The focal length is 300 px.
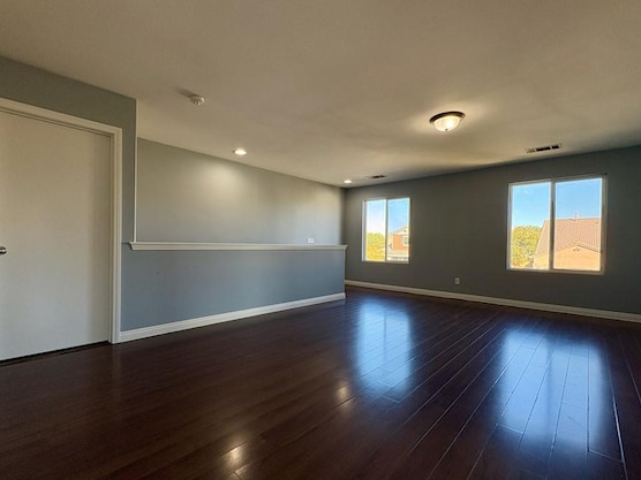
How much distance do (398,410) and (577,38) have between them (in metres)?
2.85

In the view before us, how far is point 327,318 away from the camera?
422cm

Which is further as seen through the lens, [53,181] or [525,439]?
[53,181]

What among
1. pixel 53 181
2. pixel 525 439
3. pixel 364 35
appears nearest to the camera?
pixel 525 439

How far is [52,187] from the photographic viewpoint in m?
2.61

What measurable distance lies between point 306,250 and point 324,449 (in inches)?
147

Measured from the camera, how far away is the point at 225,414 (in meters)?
1.76

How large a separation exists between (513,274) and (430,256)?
152 cm

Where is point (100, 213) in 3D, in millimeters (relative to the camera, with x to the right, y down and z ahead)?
(-2237, -265, 2887)

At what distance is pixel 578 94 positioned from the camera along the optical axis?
3.04m

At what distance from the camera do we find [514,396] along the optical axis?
7.07ft

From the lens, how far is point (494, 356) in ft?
9.60

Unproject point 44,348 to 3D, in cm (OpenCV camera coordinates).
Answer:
(-256, 100, 256)

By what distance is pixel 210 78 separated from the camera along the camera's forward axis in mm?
2701

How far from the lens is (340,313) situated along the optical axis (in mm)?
4531

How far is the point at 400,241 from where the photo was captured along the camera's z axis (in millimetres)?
7067

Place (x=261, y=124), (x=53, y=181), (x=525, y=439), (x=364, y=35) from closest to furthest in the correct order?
1. (x=525, y=439)
2. (x=364, y=35)
3. (x=53, y=181)
4. (x=261, y=124)

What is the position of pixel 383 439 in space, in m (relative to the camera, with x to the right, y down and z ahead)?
(0.34, 1.09, 1.61)

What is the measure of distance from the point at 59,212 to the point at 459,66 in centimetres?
376

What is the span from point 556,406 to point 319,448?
1656mm

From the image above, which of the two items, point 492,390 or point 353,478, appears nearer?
point 353,478

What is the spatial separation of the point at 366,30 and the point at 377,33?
0.09 metres
